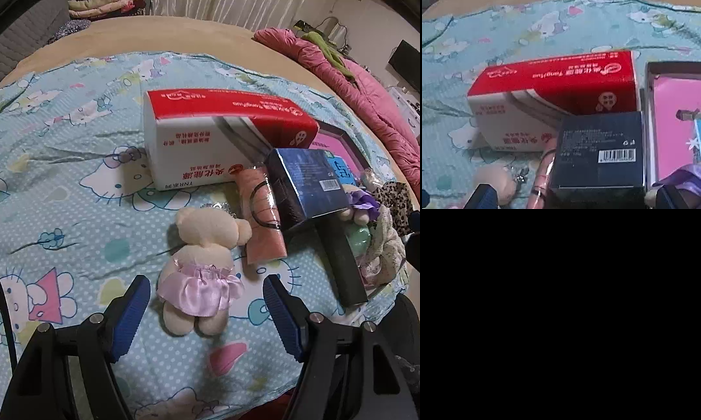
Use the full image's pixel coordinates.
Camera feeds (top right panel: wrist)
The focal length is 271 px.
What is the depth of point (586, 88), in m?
0.246
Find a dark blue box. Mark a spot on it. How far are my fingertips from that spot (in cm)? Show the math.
Where the fingertips would meet: at (581, 191), depth ≈ 12.9 cm
Dark blue box: at (599, 159), depth ≈ 21.1 cm
Forward = object depth − fingertip depth = 21.1 − 12.9 = 8.2 cm
Right of the fingertips ≈ 1.5 cm
Down from the fingertips ≈ -0.3 cm
Total distance = √(forward² + right² + down²) = √(8.2² + 1.5² + (-0.3)²) = 8.3 cm
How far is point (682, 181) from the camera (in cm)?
17.7
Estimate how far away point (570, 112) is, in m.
0.259
